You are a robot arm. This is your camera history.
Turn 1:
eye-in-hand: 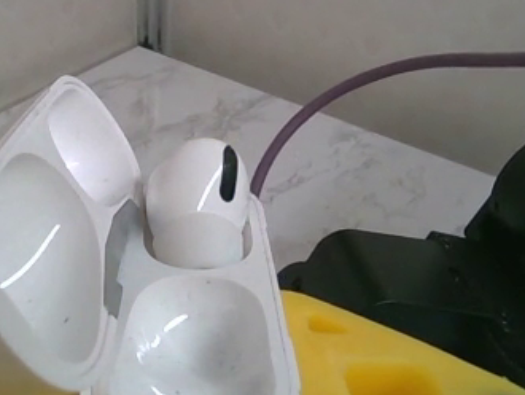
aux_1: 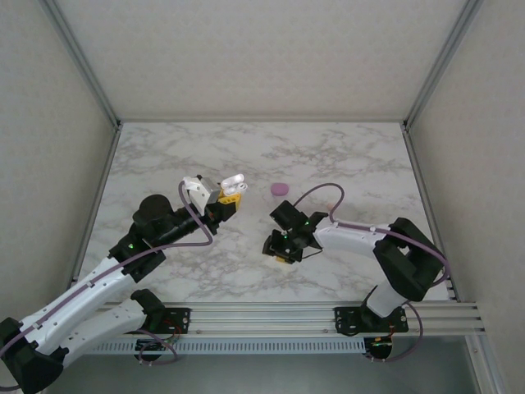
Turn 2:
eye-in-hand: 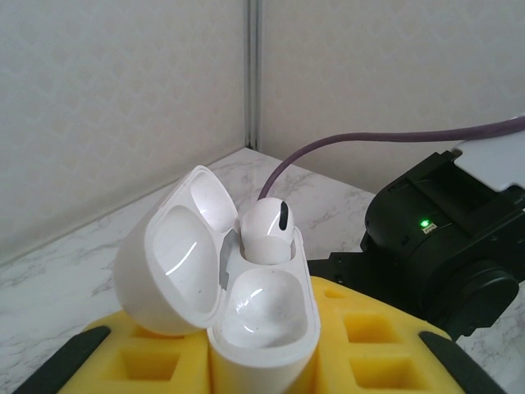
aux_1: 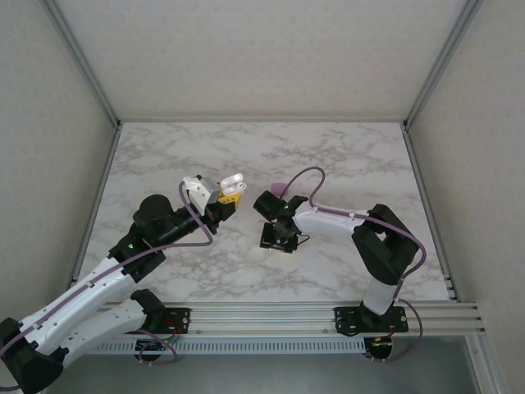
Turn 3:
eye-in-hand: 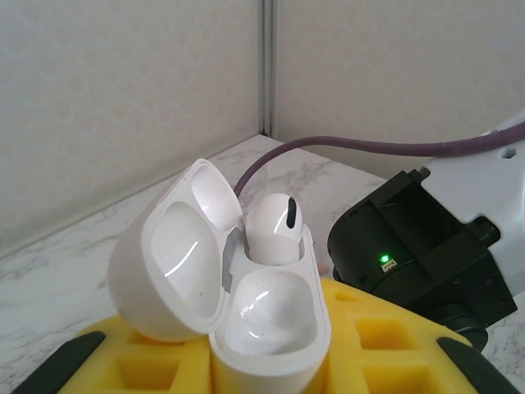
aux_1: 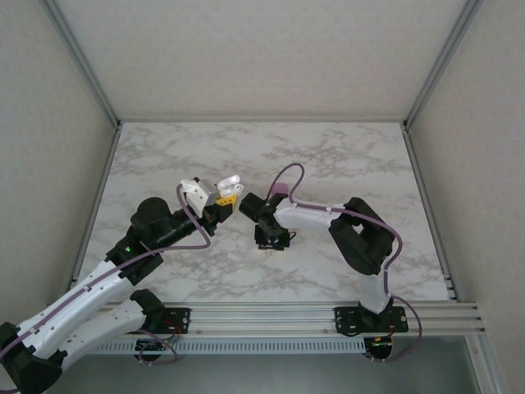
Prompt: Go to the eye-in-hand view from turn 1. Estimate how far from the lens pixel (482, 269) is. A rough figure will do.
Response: 246 mm

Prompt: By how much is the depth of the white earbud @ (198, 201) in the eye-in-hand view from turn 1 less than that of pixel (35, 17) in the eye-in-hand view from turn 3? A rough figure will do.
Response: 398 mm

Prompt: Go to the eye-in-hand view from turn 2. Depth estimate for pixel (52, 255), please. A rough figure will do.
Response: 548 mm

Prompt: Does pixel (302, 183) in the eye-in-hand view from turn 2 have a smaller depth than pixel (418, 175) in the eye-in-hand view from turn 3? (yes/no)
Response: no

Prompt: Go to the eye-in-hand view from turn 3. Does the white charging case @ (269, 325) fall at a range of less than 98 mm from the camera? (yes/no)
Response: yes

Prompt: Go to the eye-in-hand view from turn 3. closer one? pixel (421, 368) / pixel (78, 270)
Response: pixel (421, 368)

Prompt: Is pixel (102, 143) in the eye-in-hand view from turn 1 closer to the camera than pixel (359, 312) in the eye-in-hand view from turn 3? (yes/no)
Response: no

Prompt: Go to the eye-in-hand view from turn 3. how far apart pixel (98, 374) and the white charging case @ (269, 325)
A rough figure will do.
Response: 28 mm

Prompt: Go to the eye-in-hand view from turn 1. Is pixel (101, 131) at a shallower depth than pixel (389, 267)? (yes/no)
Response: yes

